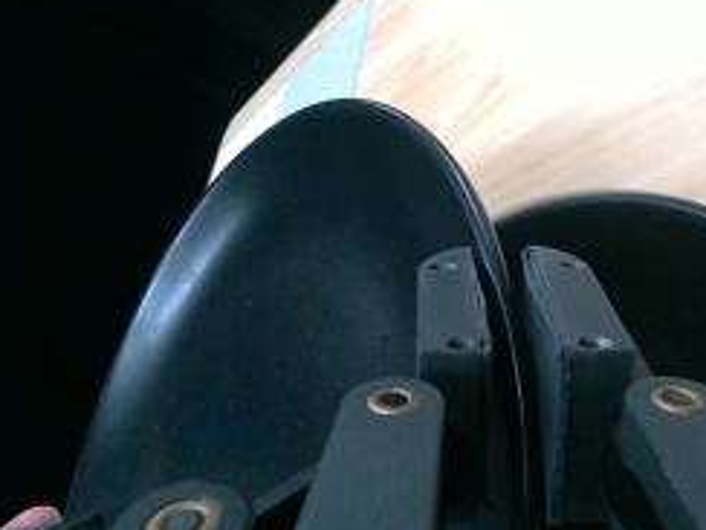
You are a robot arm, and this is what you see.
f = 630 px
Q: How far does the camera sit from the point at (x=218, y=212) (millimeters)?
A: 228
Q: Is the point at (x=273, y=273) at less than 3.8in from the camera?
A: no
